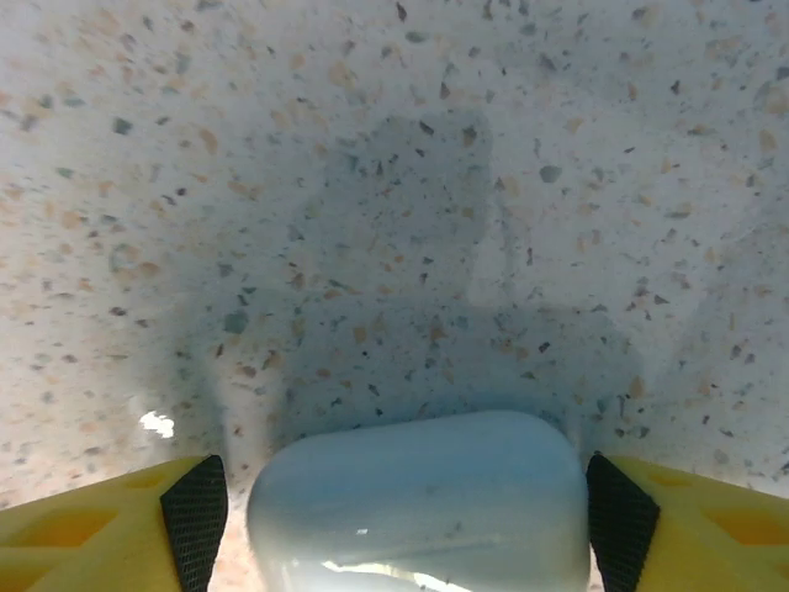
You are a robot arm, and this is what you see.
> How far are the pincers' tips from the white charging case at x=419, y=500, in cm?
1.3
